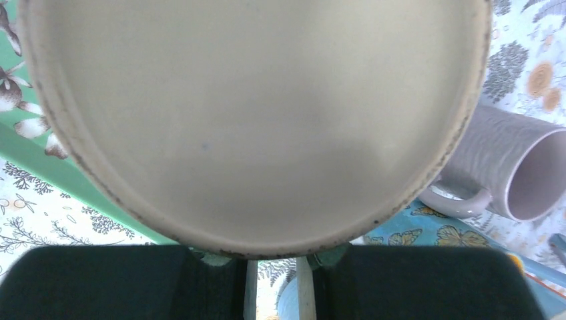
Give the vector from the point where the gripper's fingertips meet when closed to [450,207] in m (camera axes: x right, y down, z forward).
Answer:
(0.151, 0.021, 0.105)

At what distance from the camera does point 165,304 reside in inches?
1.18

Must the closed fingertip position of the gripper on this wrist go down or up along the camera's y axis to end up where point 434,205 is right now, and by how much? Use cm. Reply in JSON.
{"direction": "down", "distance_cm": 2.1}

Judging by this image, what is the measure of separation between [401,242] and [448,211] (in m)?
0.050

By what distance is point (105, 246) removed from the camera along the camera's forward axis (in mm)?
34

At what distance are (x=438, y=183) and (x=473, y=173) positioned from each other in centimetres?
4.5

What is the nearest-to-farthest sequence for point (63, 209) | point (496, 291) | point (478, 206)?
point (496, 291) → point (63, 209) → point (478, 206)

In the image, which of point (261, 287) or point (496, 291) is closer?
point (496, 291)

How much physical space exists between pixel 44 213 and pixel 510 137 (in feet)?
1.251

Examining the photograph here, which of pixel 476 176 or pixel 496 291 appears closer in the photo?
pixel 496 291

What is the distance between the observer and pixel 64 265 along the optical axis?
3.2cm

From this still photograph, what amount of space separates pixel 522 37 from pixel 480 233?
217 millimetres

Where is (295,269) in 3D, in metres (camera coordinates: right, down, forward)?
(0.012, 0.114, 0.308)

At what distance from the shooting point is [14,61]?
17.4cm

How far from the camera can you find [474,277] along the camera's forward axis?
0.032 metres

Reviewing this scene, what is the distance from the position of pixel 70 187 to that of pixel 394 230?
271mm

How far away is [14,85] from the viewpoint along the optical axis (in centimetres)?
17.8

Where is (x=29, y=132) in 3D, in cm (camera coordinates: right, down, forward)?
(-17.0, -2.1, 18.9)

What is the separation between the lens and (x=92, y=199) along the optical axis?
20.4 centimetres

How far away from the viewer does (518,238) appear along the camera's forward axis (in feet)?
1.398

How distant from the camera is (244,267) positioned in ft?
0.199

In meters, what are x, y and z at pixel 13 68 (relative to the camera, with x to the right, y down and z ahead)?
(-0.167, -0.058, 0.175)

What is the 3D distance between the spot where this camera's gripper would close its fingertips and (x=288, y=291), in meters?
0.197

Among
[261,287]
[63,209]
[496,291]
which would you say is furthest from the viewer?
[261,287]

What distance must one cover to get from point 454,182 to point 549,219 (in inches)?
11.44

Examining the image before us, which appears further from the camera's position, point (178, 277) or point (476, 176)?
point (476, 176)

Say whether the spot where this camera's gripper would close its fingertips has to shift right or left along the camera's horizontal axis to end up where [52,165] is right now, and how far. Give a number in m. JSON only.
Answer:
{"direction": "left", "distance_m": 0.158}
